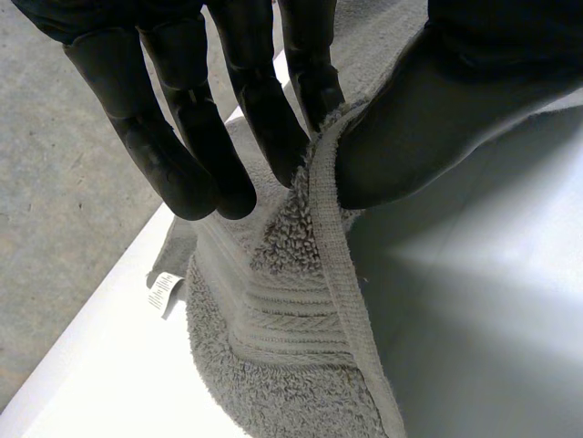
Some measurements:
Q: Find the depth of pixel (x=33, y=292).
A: 54.9 cm
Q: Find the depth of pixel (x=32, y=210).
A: 53.4 cm
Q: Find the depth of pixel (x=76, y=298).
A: 58.3 cm
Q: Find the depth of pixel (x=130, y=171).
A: 60.1 cm
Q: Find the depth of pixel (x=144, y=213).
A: 62.2 cm
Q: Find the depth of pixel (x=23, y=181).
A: 52.3 cm
